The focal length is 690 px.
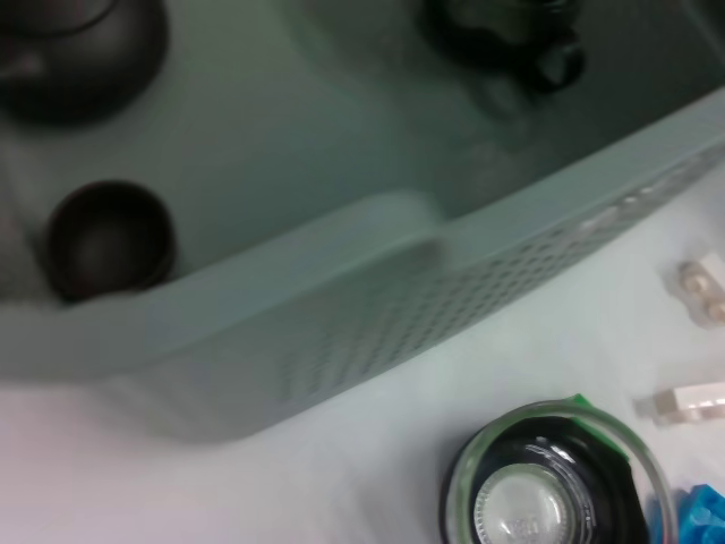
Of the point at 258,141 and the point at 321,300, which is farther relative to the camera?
the point at 258,141

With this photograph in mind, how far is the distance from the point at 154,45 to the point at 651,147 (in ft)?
0.77

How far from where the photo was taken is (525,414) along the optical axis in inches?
10.17

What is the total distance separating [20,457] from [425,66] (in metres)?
0.25

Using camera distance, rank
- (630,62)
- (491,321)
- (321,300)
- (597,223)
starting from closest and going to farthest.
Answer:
(321,300) < (597,223) < (491,321) < (630,62)

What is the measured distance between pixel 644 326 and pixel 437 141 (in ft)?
0.41

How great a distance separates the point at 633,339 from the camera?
1.006 feet

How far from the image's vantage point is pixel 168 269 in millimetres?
279

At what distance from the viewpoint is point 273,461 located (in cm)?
27.2

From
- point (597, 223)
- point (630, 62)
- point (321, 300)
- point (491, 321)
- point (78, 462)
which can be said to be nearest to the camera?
point (321, 300)

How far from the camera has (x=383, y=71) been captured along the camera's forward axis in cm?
33.9

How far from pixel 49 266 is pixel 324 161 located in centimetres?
12.5

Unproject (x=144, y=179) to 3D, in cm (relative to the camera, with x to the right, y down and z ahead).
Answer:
(-9.3, -4.3, 30.5)

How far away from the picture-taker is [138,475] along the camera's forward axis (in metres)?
0.27

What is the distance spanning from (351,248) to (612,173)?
63 mm

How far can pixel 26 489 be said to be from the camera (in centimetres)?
26.0

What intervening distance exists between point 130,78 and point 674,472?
28.5cm

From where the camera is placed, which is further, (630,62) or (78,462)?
(630,62)

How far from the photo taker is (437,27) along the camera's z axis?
335 mm

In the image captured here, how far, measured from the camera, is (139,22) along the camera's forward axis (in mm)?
300

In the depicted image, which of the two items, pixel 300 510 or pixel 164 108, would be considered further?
pixel 164 108

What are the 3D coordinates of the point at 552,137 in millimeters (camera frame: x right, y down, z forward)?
(95, -67, 336)

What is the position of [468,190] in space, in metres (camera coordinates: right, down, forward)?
(0.053, -0.040, 0.321)
